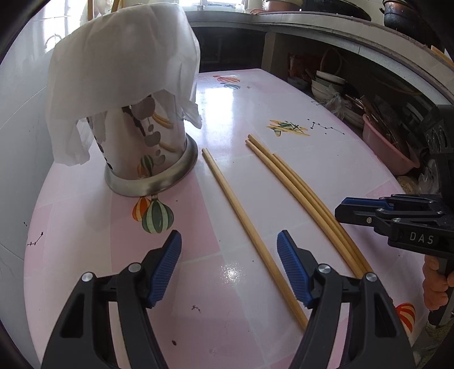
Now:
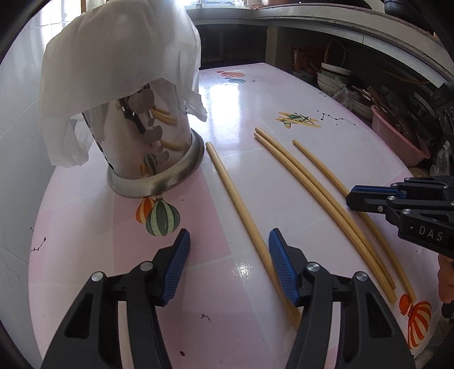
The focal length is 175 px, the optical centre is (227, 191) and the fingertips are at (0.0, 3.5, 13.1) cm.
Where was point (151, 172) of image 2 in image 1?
[147, 174]
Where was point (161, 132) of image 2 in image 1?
[160, 137]
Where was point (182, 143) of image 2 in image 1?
[178, 147]
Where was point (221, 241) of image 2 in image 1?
[211, 240]
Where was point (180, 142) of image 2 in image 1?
[175, 146]
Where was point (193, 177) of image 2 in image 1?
[186, 180]
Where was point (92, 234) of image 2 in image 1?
[91, 231]
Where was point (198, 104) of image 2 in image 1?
[194, 113]
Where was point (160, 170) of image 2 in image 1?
[156, 172]
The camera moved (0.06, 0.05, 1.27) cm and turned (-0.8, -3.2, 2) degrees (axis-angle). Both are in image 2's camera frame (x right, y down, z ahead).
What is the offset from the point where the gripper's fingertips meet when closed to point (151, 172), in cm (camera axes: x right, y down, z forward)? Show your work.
In image 1: (147, 174)
Lens distortion: small
With the camera's turn undone = (147, 174) rotated by (0.8, 3.2, -2) degrees = (158, 175)
Parallax in x = 158 - 151 = 7 px, too small to triangulate
Estimated depth ≈ 14.8 cm
Right of the camera ≈ -6.9 cm
Down from the camera ≈ -1.7 cm
From the fingertips = (right, down, depth) - fingertips = (-6.9, -1.7, 14.8) - (0.0, 3.5, 13.1) = (-6.9, -5.2, 1.7) cm
Would the fingertips close on that exact spot? no
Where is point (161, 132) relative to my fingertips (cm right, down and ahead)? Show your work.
In image 1: (160, 137)
Lens distortion: small
With the camera's turn undone = (160, 137) rotated by (0.8, 3.2, -2) degrees = (169, 138)
Parallax in x = 169 - 161 = 8 px, too small to triangulate
Estimated depth ≈ 12.5 cm
Right of the camera ≈ -5.1 cm
Down from the camera ≈ -4.6 cm
From the fingertips = (right, down, depth) - fingertips = (-5.1, -4.6, 12.5) - (0.0, 3.5, 13.1) = (-5.1, -8.1, -0.6) cm
Would the fingertips close on that exact spot? no
